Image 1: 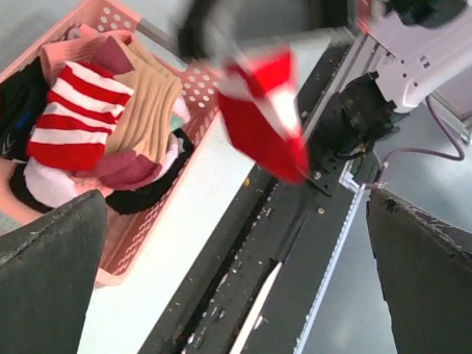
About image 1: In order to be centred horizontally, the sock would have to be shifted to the right.
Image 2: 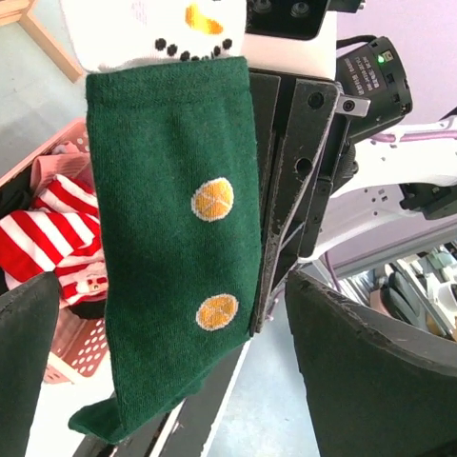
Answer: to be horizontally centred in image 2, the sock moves right.
